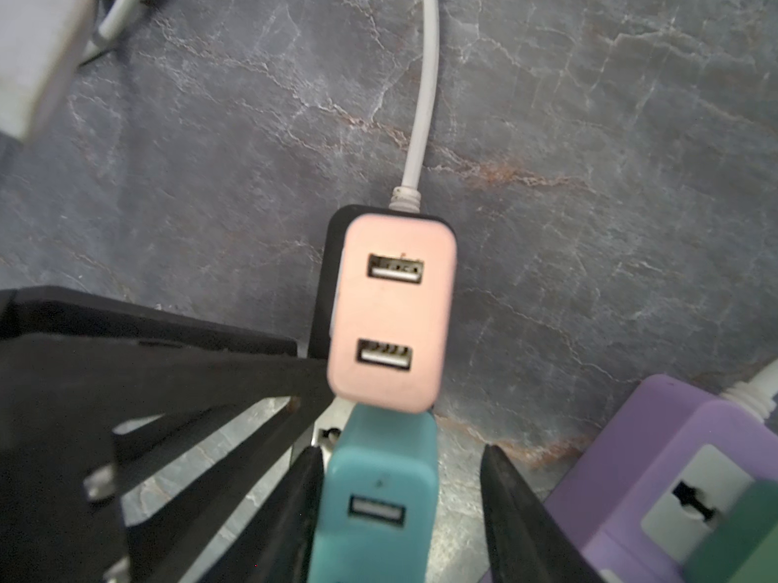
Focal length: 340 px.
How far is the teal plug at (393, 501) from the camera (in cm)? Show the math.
Physical size ≈ 2.5 cm
Endpoints: (323, 490), (435, 508)
Apparent size = √((435 - 323)² + (508 - 490)²) = 113 px
Depth = focal length · physical size / apparent size = 340 · 2.5 / 113 = 7.5 cm
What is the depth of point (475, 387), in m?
0.145
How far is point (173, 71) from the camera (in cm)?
17.3
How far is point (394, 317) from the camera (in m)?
0.075
